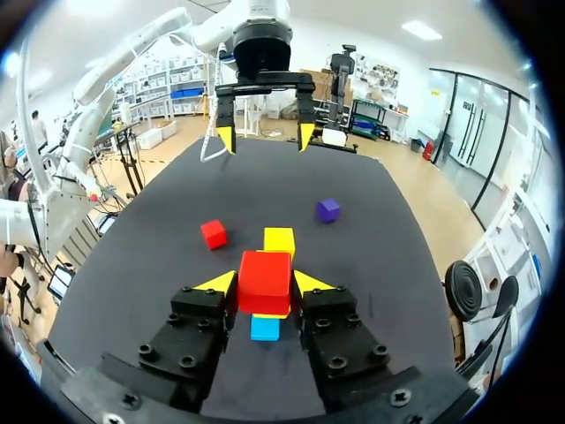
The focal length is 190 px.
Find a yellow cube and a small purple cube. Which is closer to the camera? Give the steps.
Yellow cube: at (279, 238), depth ≈ 19.1 cm
Small purple cube: at (328, 208), depth ≈ 32.9 cm
Depths: 19.1 < 32.9
Closer: yellow cube
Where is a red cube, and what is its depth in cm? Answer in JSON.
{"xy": [263, 284], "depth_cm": 9.2}
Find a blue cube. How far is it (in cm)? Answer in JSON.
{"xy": [263, 327], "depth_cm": 16.9}
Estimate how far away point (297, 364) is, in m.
0.155
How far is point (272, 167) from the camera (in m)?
0.483
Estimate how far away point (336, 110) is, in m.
2.135
